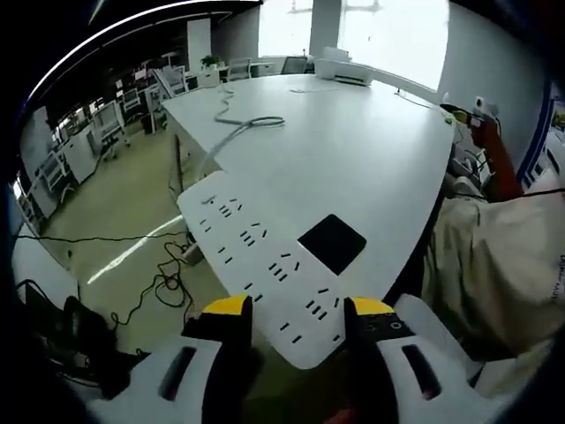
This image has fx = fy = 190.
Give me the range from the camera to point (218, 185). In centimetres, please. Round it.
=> Depth: 21 centimetres.
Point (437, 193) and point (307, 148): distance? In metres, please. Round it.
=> roughly 0.24 metres
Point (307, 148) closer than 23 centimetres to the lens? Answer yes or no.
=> no
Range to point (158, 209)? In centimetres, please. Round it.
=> Looks like 118 centimetres.
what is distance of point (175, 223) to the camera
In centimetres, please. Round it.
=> About 110 centimetres from the camera.
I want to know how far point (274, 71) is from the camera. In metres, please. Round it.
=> About 2.97 metres.
